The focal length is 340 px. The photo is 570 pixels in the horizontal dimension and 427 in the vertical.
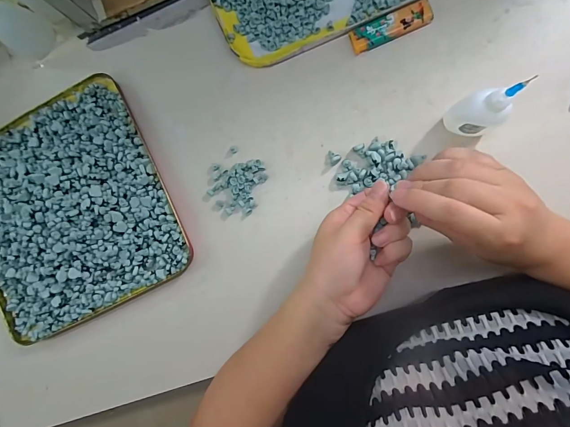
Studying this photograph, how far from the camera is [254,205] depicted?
0.36m

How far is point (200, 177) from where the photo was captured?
1.220ft

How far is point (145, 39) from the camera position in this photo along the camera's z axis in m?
0.38

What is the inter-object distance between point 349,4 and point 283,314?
31.1cm

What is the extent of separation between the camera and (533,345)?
228mm

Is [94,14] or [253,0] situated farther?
[94,14]

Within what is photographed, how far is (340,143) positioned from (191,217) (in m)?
0.18

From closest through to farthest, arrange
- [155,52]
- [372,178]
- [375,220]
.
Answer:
[375,220] < [372,178] < [155,52]

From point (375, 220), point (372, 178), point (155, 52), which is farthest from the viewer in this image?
point (155, 52)

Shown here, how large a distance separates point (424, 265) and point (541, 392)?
157 millimetres

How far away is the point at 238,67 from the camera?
35.9 centimetres

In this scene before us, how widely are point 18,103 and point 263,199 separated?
13.12 inches

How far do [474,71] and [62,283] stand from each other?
0.48 meters

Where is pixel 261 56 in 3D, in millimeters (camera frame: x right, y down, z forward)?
(-24, -163, 356)

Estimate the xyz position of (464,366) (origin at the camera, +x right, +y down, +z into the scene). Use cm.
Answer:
(12.2, 10.4, 23.3)

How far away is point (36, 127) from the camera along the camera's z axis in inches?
15.37

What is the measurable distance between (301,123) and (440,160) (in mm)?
153

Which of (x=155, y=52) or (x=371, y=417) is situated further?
(x=155, y=52)

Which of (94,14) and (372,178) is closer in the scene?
(372,178)

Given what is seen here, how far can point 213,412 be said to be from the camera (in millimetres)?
333

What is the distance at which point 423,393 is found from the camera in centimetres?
23.1

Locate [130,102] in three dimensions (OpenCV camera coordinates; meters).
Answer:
(-0.172, -0.123, 0.381)

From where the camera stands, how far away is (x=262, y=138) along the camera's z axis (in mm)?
363
